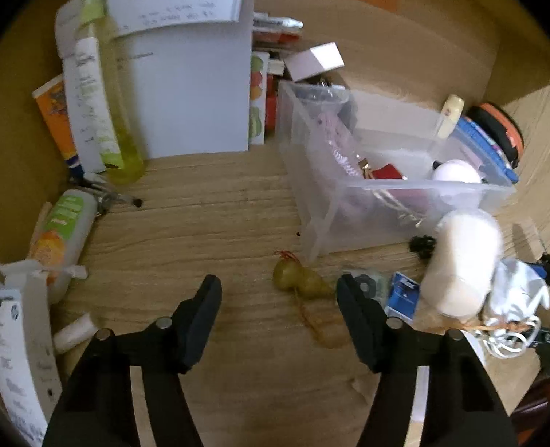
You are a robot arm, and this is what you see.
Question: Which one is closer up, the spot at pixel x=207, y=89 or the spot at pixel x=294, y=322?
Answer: the spot at pixel x=294, y=322

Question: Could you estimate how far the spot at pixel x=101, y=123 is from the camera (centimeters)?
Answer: 14.0 cm

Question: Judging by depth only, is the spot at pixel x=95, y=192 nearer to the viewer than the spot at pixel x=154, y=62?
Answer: no

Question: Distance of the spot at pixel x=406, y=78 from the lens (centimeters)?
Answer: 29.0 cm

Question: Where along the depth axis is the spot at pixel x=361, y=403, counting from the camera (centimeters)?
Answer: 9.5 cm

